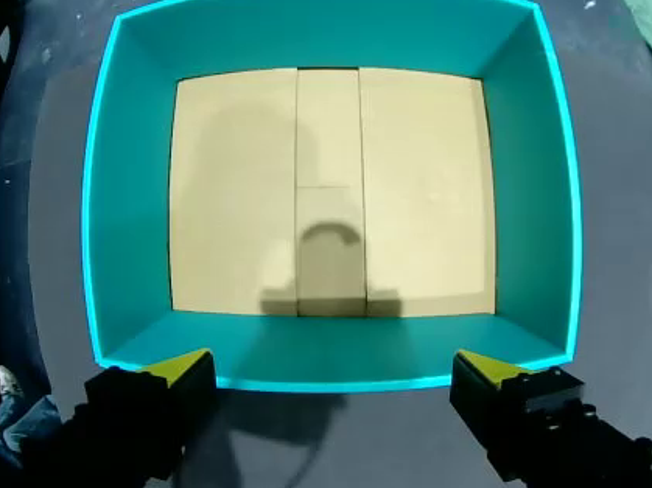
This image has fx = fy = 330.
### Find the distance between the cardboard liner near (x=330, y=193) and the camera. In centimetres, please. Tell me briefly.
That's 32.7 cm.

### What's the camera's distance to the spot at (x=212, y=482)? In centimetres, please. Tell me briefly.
About 34.8 cm.

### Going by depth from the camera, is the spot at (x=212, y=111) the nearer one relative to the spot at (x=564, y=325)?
No.

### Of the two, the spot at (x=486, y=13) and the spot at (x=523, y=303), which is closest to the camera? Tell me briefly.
I'd say the spot at (x=486, y=13).

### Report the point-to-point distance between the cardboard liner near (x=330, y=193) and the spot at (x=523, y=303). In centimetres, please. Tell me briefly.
Looks like 21.8 cm.

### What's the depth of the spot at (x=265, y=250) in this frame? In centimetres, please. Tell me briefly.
33.1 cm or so.

